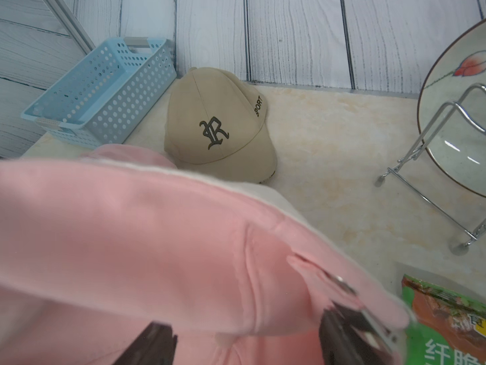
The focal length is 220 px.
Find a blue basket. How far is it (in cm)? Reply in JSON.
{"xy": [72, 109], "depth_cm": 53.4}
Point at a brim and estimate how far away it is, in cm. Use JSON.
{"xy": [250, 165], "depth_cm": 34.4}
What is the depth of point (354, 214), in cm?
30.0
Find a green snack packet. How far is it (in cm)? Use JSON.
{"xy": [463, 338], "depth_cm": 18.9}
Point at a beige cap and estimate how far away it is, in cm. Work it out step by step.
Pixel: (217, 136)
Endpoints: (167, 116), (267, 130)
Size in the image = sqrt((267 - 167)^2 + (130 - 116)^2) = 101 px
True size ≈ 17.0 cm
Distance from the camera = focal length * true size / size in the image = 220 * 17.0 / 101 = 37.0 cm
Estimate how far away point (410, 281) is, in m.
0.235
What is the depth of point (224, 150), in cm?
35.5
